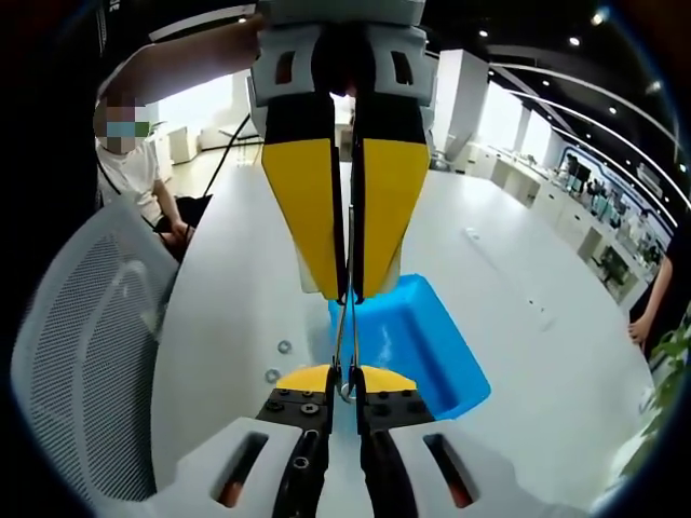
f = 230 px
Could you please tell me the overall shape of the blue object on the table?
It is roughly rectangular with rounded corners.

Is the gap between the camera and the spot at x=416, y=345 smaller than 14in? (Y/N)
Y.

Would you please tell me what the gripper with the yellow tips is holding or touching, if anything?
It is holding a slim pair of metal tweezers.

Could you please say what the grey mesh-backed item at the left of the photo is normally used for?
It looks like a chair, which is normally used for sitting on.

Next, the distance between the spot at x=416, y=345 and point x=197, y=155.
190.5in.

